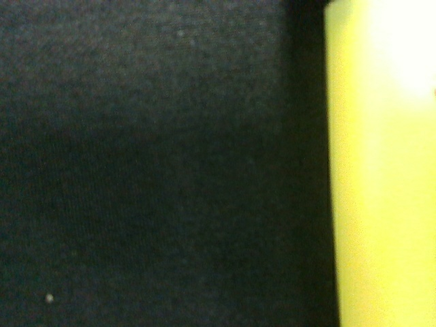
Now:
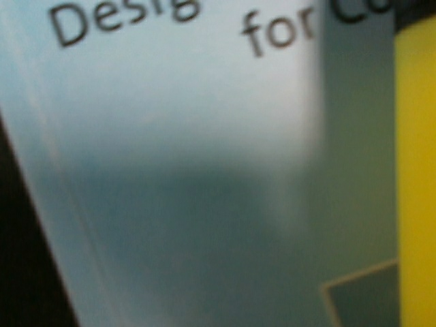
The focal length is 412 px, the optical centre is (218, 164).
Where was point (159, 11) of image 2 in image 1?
out of view
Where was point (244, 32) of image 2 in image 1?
out of view
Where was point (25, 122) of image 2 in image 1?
out of view
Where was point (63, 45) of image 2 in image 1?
out of view
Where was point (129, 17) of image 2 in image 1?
out of view
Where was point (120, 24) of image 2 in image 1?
out of view
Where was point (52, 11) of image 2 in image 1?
out of view
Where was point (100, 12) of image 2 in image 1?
out of view
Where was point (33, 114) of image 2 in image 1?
out of view
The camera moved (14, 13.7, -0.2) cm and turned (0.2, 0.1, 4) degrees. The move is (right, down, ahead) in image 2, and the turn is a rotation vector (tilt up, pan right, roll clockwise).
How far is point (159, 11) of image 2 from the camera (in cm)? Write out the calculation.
Same point in image 1: out of view, so can't triangulate
Estimated depth ~ 5.8 cm
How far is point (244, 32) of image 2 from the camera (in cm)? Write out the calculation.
Same point in image 1: out of view, so can't triangulate
Estimated depth ~ 5.8 cm
